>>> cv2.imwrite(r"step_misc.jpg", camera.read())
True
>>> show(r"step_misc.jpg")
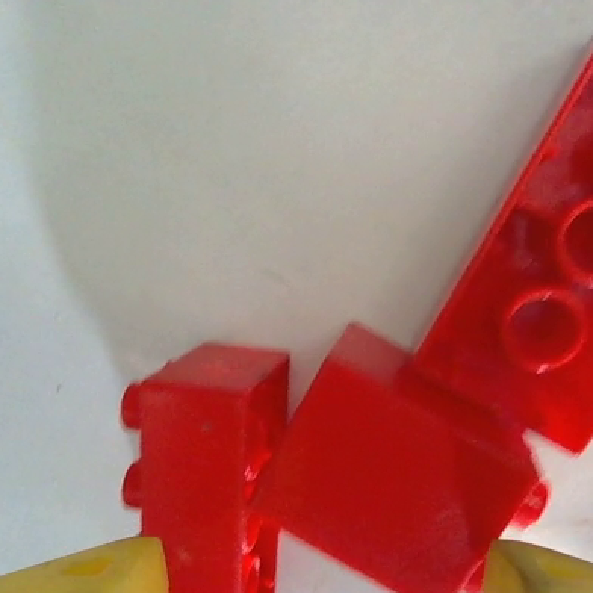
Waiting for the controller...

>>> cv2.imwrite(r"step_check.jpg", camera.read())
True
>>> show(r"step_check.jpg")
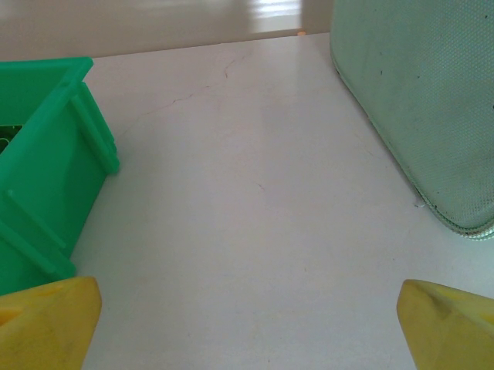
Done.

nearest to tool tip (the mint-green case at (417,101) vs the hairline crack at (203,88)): The mint-green case
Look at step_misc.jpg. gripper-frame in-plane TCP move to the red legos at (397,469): Right 1.2 cm; up 1.2 cm
